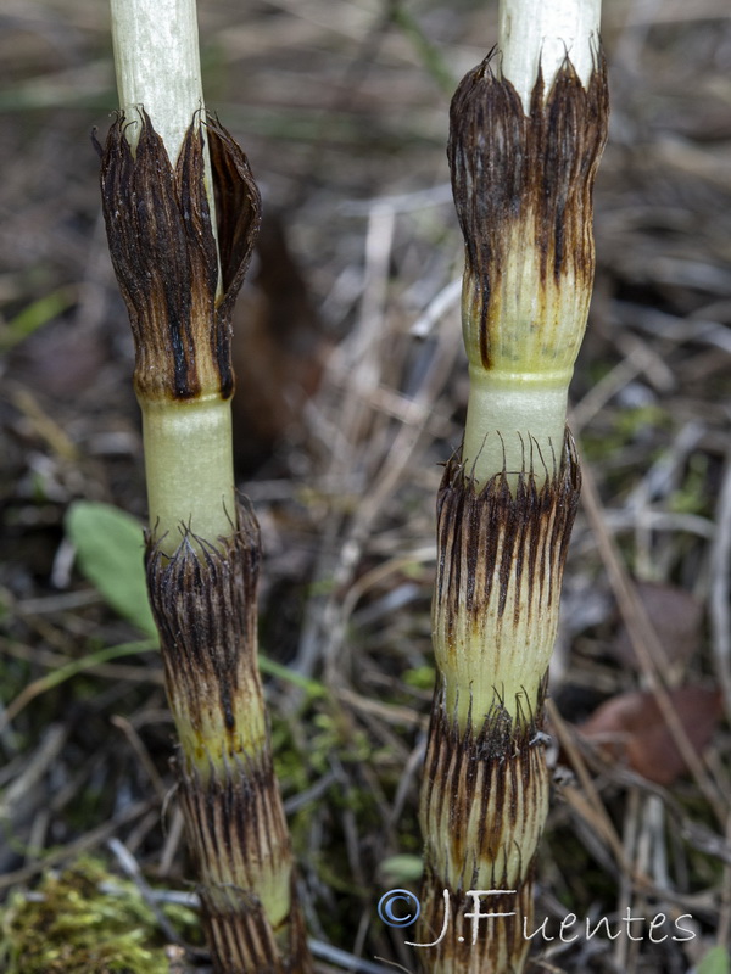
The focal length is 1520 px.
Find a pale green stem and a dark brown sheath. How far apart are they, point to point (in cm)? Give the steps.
Pale green stem: pixel (189, 469), depth: about 17.5 cm
Dark brown sheath: pixel (525, 211), depth: about 15.8 cm
Gap across the image: about 4.5 cm
Depth gap = 17.5 - 15.8 = 1.7 cm
Total distance = sqrt(gap across the image^2 + depth gap^2) = sqrt(4.5^2 + 1.7^2) = 4.8 cm
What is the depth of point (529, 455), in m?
0.166
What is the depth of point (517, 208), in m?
0.158
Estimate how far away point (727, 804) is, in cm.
25.1
